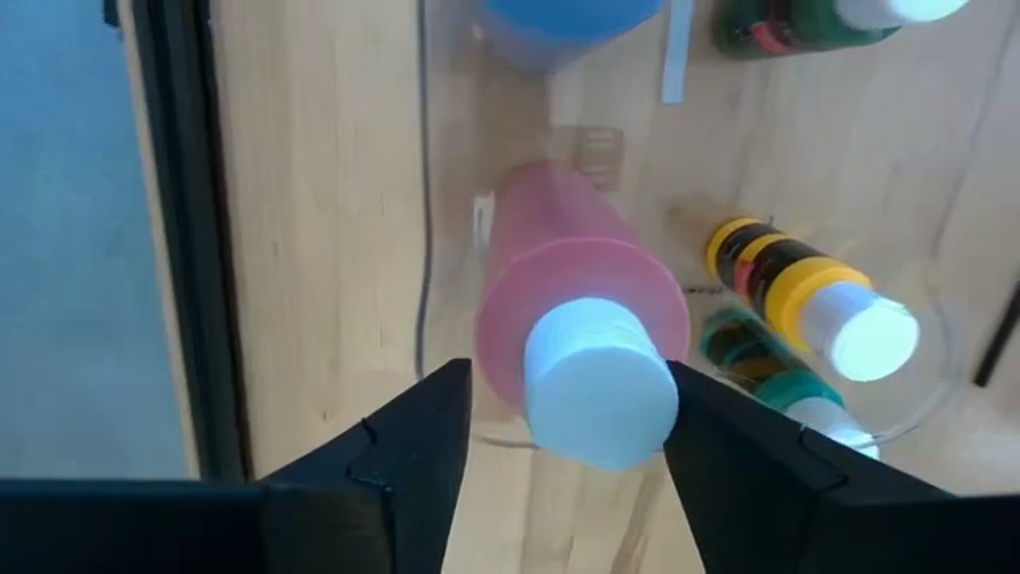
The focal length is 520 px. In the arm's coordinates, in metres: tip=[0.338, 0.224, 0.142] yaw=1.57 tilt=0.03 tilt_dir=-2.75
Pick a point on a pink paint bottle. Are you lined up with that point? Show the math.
Pink paint bottle: at (582, 326)
Spot straight below the gripper: (562, 382)
Gap right in the image ~ 0.002 m
Gap up in the image ~ 0.018 m
Image right, in the arm's axes = (cos(yaw), sin(yaw)) = (cos(1.57), sin(1.57)) = (0.001, 1.000)
Image up, in the arm's axes = (-sin(yaw), cos(yaw)) = (-1.000, 0.001)
Move = gap right * image right + gap up * image up = 0.002 * (0.001, 1.000) + 0.018 * (-1.000, 0.001) = (-0.018, 0.002) m
New position = tip + move = (0.338, 0.224) + (-0.018, 0.002) = (0.320, 0.226) m
Length of the move = sqrt((-0.018)**2 + 0.002**2) = 0.018 m
Lined up (within 0.02 m)? 0.018 < 0.02, so yes
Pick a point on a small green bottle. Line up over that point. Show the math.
Small green bottle: at (767, 29)
Spot straight below the gripper: (562, 382)
Gap right in the image ~ 0.076 m
Gap up in the image ~ 0.082 m
Image right, in the arm's axes = (cos(yaw), sin(yaw)) = (cos(1.57), sin(1.57)) = (0.001, 1.000)
Image up, in the arm's axes = (-sin(yaw), cos(yaw)) = (-1.000, 0.001)
Move = gap right * image right + gap up * image up = 0.076 * (0.001, 1.000) + 0.082 * (-1.000, 0.001) = (-0.082, 0.076) m
New position = tip + move = (0.338, 0.224) + (-0.082, 0.076) = (0.256, 0.300) m
Length of the move = sqrt((-0.082)**2 + 0.076**2) = 0.112 m
Lined up before the move (within 0.02 m)? 0.112 >= 0.02, so no
